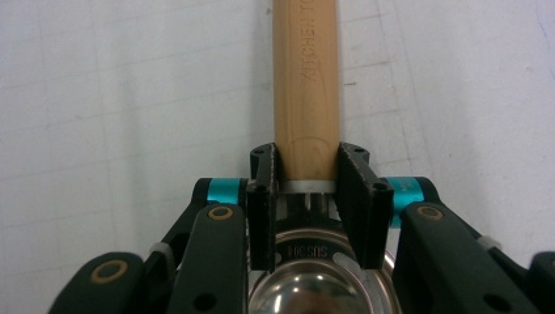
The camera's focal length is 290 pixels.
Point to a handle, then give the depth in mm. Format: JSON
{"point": [305, 84], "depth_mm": 86}
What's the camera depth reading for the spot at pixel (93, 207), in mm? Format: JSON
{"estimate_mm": 114}
